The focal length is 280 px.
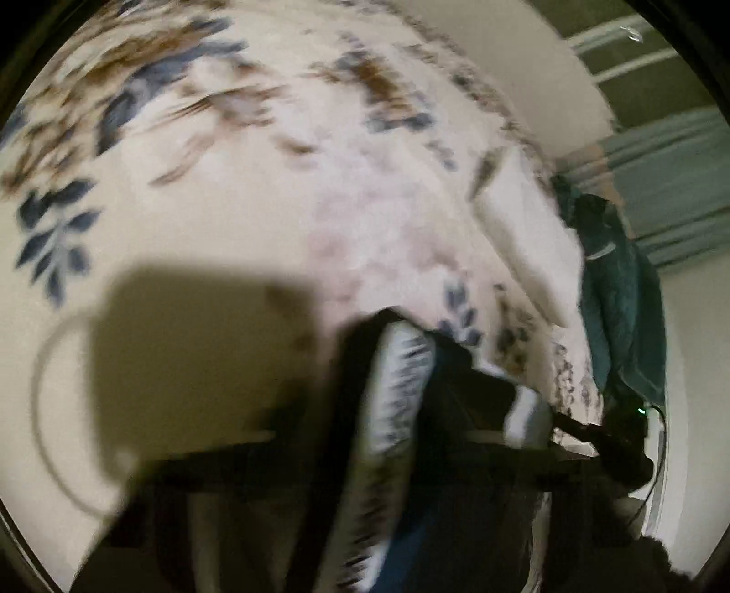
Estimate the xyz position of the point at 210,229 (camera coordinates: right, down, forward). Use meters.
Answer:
(-0.073, -0.036, 0.111)

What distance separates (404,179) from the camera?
212 millimetres

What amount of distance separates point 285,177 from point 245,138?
0.119 ft

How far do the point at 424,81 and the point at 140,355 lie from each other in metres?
0.475

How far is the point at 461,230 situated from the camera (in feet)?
0.837

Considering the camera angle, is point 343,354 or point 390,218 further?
point 390,218

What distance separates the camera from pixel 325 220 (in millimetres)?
153

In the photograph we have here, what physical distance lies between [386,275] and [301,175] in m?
0.081

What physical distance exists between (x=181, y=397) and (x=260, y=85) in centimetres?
20.2

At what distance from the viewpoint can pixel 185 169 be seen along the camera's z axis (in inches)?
4.14

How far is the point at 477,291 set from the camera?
0.810 ft

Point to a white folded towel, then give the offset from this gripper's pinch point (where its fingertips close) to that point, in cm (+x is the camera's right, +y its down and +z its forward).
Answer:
(525, 247), offset (19.7, -10.9, 17.1)

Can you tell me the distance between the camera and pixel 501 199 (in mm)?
286

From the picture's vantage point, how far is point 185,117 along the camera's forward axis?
0.106 m

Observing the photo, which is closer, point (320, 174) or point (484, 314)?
point (320, 174)

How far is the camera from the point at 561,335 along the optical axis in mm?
426

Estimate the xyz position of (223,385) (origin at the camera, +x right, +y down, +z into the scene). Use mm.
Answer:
(-60, 33, 102)

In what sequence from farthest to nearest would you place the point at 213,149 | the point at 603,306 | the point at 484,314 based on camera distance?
the point at 603,306 > the point at 484,314 > the point at 213,149
